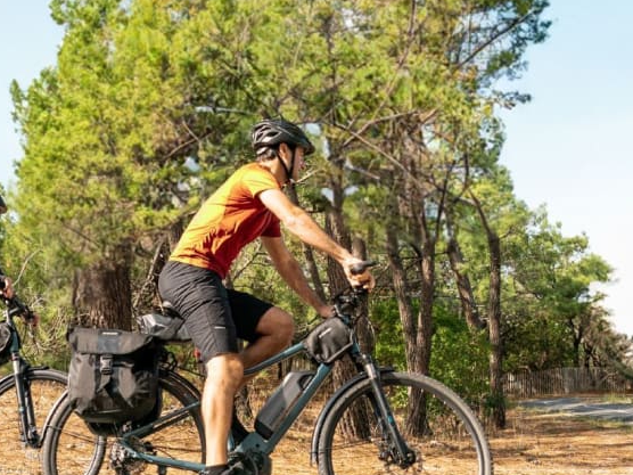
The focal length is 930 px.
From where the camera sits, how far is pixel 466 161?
49.9 ft

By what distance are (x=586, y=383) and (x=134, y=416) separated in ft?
145

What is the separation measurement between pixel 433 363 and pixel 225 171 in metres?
6.04

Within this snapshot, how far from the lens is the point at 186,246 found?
15.7 feet

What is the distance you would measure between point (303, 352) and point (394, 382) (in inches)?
21.1

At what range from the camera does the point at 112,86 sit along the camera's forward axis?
1383 centimetres

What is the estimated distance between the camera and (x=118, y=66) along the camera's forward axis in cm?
1380

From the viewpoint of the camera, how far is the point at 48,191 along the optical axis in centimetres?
1466

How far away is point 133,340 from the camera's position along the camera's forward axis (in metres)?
4.76

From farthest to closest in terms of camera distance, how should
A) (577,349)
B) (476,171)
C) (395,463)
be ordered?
(577,349), (476,171), (395,463)

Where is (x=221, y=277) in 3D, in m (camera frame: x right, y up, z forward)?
(-0.49, -0.21, 4.77)

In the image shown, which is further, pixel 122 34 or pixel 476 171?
pixel 476 171

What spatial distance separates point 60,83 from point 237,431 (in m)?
13.4

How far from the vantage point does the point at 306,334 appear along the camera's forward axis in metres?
4.94

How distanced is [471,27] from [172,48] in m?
5.00

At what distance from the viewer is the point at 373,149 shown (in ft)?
45.1

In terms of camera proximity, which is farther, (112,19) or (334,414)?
(112,19)

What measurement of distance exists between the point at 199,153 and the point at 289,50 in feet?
6.76

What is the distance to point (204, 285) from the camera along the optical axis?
15.4 ft

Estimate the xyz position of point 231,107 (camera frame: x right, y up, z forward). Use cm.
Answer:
(-120, 185, 1320)

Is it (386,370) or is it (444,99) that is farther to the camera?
(444,99)

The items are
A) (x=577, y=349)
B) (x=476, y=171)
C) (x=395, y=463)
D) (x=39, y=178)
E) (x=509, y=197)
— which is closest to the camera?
(x=395, y=463)

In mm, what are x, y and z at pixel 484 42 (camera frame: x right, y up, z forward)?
(2736, 3168, 15070)
